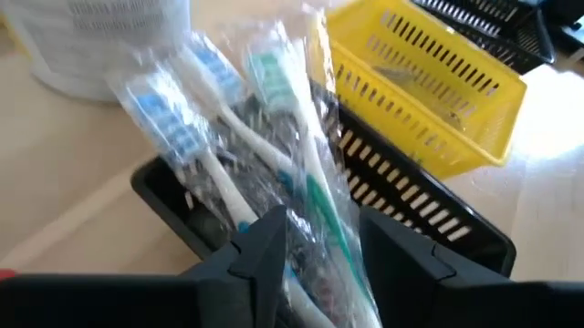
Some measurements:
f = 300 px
Query: Is the wrapped toothbrush at x=297, y=164 or the basket at x=429, y=219 nearer my end effector?
Result: the wrapped toothbrush
